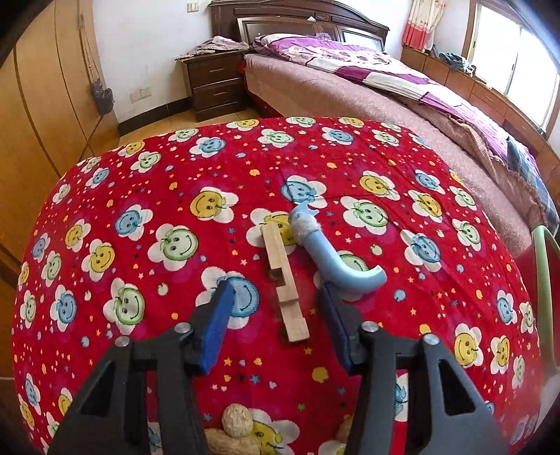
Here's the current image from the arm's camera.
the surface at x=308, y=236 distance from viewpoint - 5.0 inches
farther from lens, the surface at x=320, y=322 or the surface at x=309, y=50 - the surface at x=309, y=50
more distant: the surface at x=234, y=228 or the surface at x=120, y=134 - the surface at x=120, y=134
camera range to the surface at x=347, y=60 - 41.0 inches
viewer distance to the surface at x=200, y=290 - 4.8 inches
